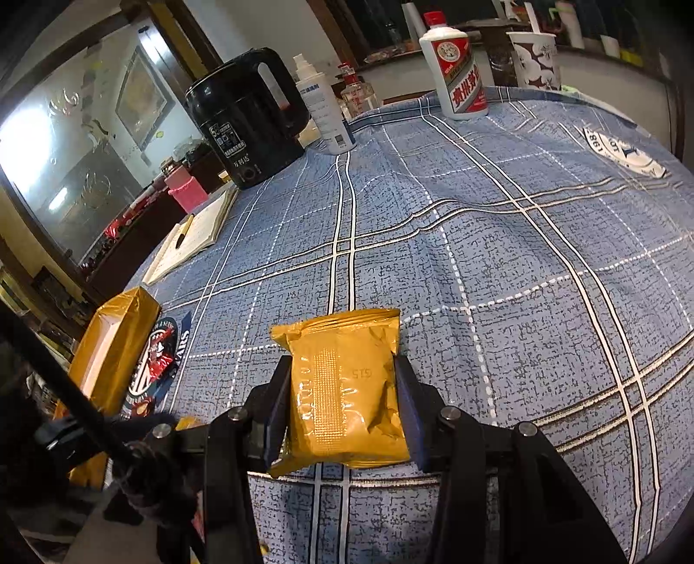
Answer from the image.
Prompt: how much deeper in the frame is the blue checked tablecloth at [477, 260] than the yellow pouch at [347, 391]
In centimeters, please. Round it.
Response: 5 cm

Prompt: Estimate depth: the spray bottle at [325, 113]. In centimeters, please. Round it.
Response: 32 cm

Prompt: Which one is less deep in the scene, the pen at [188, 223] or the pink cup at [187, 191]?
Response: the pen

Prompt: Relative to point [248, 429], how far back does the black kettle at [247, 126] sit in centimeters? Round it.
Response: 29 cm

Prompt: Camera-to-point [315, 188] range in centimeters? Round it.
Response: 31 cm

Prompt: Give the depth of point [131, 223] relative to the camera. In centimeters, please. Round it.
Response: 105 cm

Prompt: The spray bottle at [325, 113] and the blue checked tablecloth at [477, 260]: distance in centimeters? Round it.
Response: 31 cm

